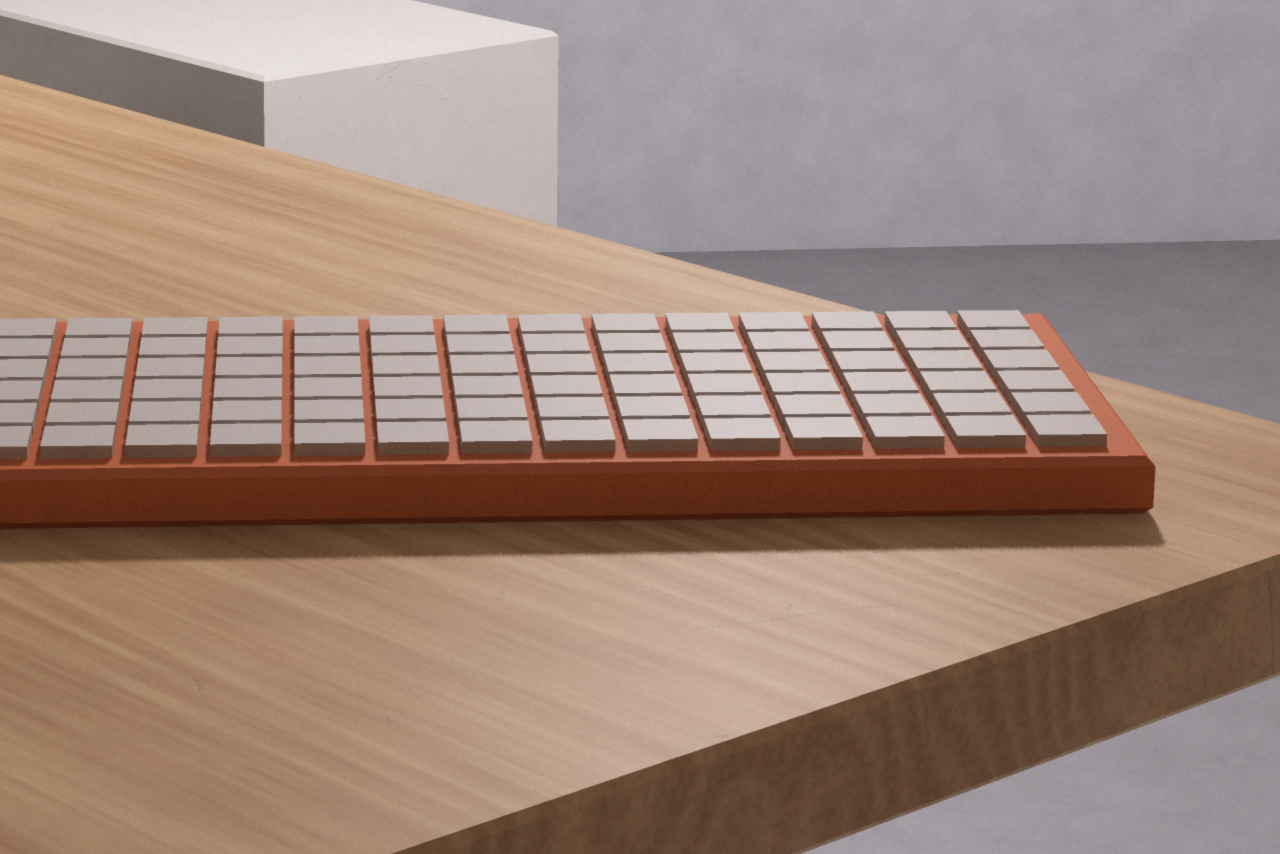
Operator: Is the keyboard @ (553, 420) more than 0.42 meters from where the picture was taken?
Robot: yes
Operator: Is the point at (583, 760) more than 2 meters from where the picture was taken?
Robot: no
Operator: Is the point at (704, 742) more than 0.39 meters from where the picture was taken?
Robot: yes
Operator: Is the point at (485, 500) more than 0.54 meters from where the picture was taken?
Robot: yes
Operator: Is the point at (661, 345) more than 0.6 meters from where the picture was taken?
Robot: yes
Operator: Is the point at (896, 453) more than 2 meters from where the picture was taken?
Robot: no
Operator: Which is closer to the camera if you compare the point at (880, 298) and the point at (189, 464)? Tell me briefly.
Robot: Going with the point at (189, 464).
